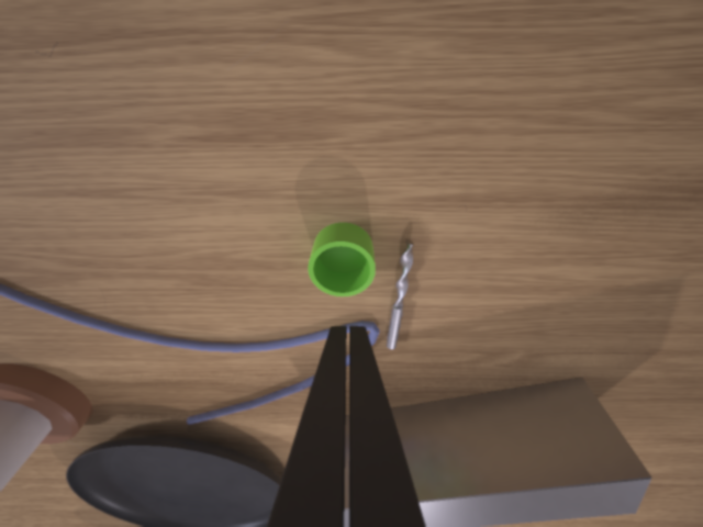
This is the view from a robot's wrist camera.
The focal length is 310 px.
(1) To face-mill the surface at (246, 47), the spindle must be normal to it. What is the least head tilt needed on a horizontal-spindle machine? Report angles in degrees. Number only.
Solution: 90
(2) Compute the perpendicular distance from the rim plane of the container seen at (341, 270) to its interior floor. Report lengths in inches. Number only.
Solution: 0.7
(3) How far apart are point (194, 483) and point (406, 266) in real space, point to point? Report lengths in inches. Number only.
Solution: 14.7
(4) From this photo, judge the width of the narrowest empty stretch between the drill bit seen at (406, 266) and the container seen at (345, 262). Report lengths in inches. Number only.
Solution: 0.6
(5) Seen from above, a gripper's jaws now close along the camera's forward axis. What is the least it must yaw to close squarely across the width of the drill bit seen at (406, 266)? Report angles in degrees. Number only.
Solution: 87
